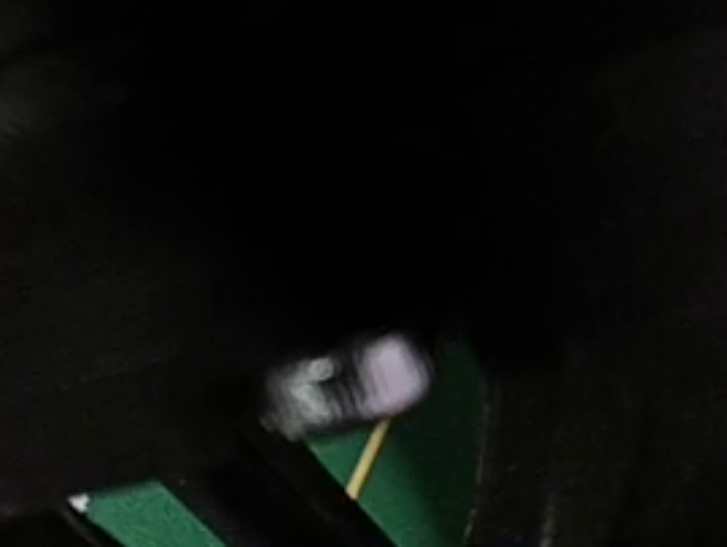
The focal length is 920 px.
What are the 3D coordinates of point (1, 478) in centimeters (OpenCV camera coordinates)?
(-1.4, 0.8, 3.3)

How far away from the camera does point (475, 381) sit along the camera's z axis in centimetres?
12.9

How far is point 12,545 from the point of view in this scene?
0.05 metres

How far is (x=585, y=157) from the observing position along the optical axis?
0.03 meters

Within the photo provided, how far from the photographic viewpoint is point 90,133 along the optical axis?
26 millimetres

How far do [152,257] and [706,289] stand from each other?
1.8cm

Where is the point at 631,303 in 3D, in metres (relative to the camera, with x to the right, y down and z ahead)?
(0.009, 0.001, 0.029)

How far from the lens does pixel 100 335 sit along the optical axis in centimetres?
2.9

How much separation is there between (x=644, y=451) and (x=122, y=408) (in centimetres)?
1.9

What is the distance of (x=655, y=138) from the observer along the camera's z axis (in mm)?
26

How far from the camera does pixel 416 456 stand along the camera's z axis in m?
0.13

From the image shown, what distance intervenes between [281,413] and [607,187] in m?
0.01

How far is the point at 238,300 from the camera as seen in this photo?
0.03 metres

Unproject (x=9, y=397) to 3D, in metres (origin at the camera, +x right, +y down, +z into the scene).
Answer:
(-0.012, 0.004, 0.030)

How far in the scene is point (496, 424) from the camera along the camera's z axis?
7.5cm
